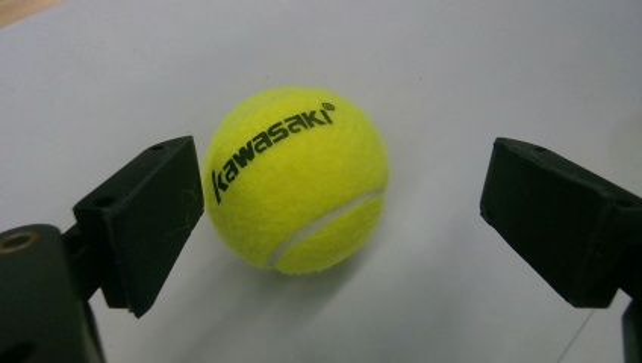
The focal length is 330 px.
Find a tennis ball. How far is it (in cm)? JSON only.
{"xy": [296, 168], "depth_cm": 9.1}
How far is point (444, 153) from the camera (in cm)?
16.8
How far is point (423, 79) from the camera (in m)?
0.184
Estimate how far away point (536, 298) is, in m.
0.146
